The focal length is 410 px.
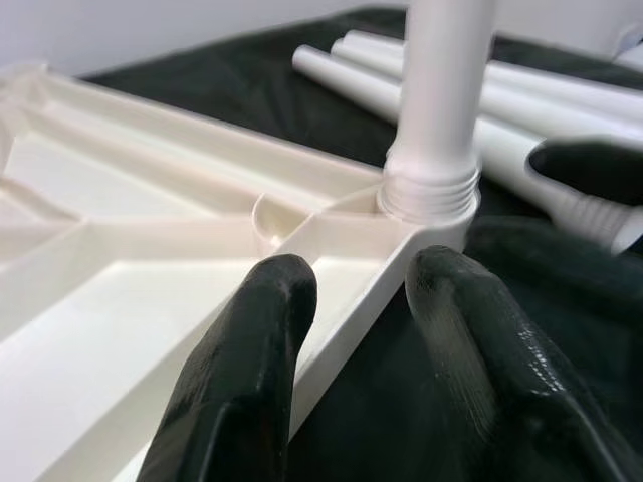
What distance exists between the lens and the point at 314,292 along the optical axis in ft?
0.308

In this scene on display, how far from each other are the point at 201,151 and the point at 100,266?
0.107 meters

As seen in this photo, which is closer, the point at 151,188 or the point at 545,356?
the point at 545,356

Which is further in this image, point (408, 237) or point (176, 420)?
point (408, 237)

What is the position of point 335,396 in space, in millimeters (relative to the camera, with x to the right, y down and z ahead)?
(3, 65, 172)

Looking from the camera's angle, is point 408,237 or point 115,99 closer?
point 408,237

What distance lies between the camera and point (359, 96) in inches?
15.93

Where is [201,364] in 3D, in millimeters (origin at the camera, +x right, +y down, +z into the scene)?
(-19, 18, 62)

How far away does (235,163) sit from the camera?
0.268 metres

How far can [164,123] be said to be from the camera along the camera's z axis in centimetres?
29.8

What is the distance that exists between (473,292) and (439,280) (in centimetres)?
1.0

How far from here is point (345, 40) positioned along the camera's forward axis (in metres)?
0.476

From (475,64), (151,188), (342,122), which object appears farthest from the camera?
(342,122)

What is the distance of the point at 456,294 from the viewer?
0.239ft

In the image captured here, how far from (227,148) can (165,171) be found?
46 millimetres

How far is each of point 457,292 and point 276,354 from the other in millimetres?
34

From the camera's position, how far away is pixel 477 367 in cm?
6.2

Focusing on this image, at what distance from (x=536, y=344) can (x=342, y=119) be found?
347 mm

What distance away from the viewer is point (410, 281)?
0.326ft

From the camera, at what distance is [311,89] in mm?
439

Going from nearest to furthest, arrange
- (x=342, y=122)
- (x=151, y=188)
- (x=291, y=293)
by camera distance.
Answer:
(x=291, y=293)
(x=151, y=188)
(x=342, y=122)

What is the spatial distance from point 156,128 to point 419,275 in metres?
0.275

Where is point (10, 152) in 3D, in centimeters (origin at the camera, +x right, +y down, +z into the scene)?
(-26.2, -7.5, 33.4)
